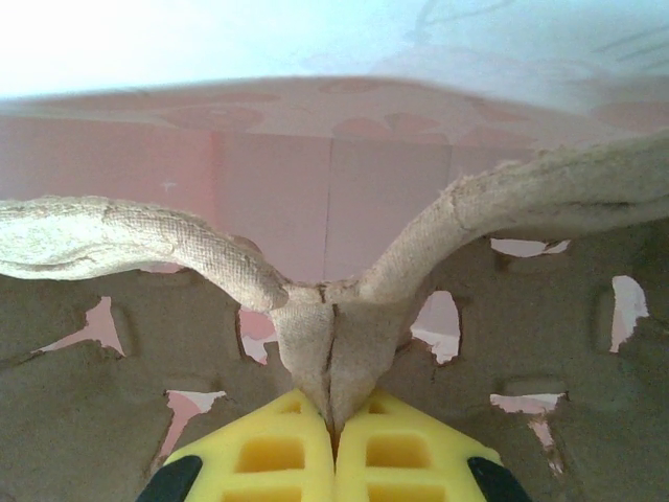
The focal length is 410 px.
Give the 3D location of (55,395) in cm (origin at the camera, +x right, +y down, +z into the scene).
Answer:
(-8.1, 4.1, 11.9)

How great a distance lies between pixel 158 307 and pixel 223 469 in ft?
0.225

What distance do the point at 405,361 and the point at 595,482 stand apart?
55 mm

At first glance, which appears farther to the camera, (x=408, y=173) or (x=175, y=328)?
(x=408, y=173)

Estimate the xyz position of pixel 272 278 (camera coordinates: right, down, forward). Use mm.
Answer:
(-11, 4, 74)

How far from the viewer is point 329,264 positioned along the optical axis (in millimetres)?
244

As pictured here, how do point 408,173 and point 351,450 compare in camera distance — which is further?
point 408,173

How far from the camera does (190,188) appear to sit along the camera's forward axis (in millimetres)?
249

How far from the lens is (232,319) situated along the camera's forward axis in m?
0.114

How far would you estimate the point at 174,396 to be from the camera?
0.426 feet

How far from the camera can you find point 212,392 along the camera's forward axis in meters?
0.124

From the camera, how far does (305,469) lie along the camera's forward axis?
6.0cm

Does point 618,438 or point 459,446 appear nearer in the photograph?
point 459,446

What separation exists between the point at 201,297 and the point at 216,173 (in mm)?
147

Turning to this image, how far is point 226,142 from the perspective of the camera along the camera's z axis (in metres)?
0.236

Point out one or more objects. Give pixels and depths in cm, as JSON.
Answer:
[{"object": "twine handle", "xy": [332, 340], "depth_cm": 7.9}]

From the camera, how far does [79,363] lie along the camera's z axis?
123 millimetres
